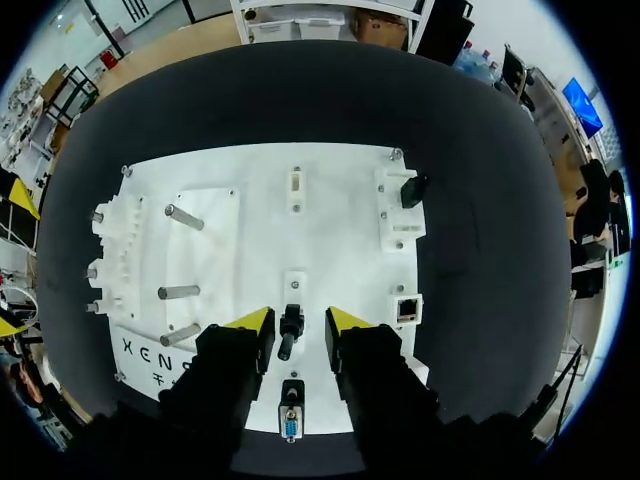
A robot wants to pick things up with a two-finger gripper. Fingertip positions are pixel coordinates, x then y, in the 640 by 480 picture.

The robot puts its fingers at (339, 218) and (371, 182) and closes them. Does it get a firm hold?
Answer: No

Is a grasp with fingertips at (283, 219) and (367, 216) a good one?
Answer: No

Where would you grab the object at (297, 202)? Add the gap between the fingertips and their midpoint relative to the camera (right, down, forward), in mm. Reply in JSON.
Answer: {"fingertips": [[272, 191], [319, 190]], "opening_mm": 35, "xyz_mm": [-9, -32, 155]}

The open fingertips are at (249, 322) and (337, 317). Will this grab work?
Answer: Yes

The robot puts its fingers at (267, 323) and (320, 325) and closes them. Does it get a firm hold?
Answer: Yes

